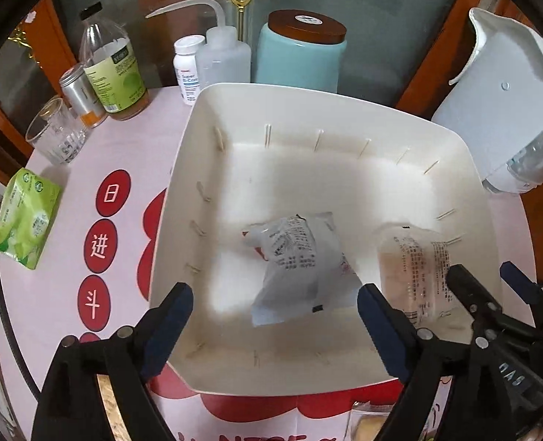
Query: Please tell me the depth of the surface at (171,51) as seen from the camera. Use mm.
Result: 270 millimeters
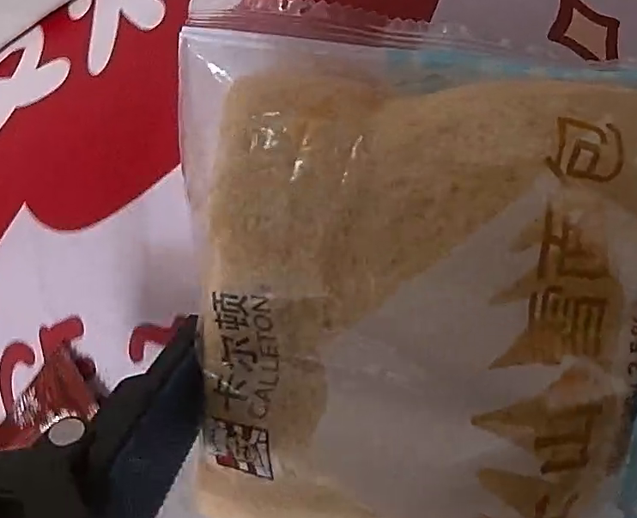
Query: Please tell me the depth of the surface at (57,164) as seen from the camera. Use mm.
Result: 152 millimeters
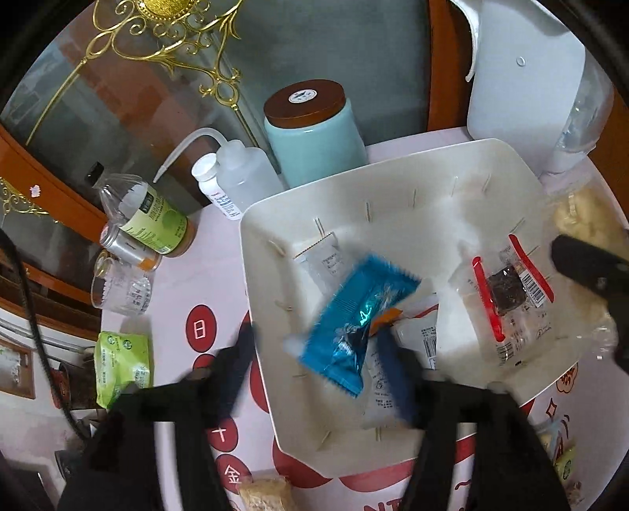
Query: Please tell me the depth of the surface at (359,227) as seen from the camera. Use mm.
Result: 287 millimeters
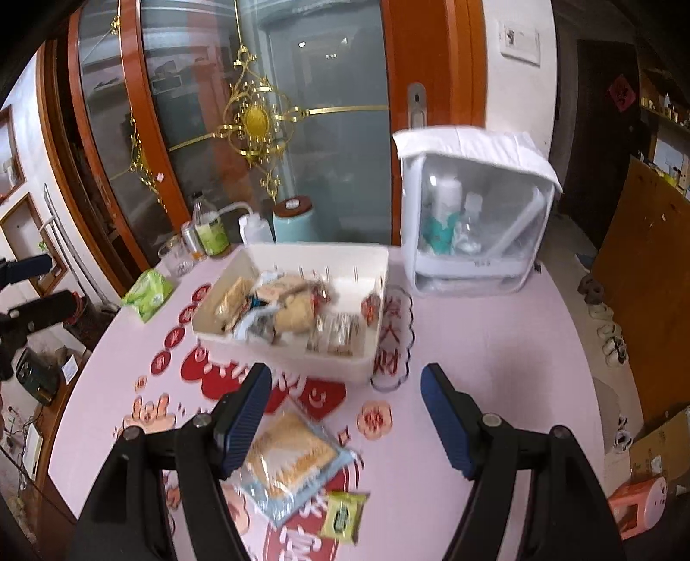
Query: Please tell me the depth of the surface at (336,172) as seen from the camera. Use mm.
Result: 567 millimeters
